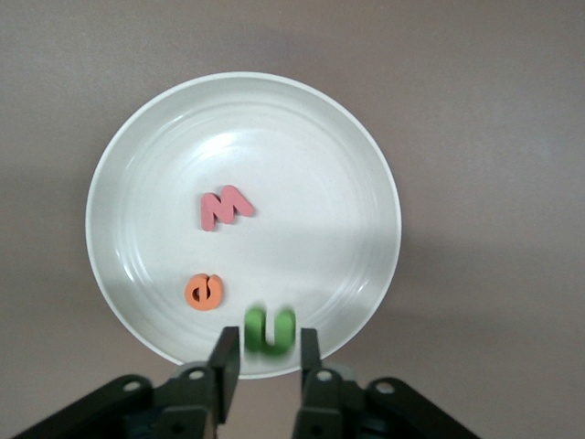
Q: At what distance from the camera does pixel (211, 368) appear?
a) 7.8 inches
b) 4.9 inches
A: b)
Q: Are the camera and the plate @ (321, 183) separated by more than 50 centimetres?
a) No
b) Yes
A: a)
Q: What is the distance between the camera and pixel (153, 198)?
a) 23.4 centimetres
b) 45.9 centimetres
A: a)
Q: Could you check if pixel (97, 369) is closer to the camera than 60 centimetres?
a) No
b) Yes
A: b)
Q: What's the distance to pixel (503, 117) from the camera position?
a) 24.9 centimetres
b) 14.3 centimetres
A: a)
